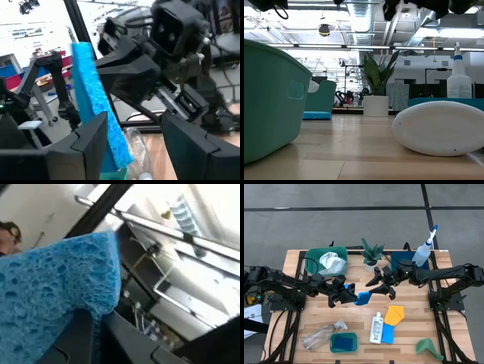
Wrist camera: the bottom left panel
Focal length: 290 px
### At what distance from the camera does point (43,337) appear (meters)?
Around 0.10 meters

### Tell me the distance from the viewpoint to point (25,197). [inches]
Around 189 inches

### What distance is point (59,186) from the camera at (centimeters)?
Around 493 centimeters

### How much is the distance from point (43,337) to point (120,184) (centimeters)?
Around 58 centimeters

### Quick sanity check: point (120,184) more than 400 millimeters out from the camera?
Yes

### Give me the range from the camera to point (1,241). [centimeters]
Around 218 centimeters

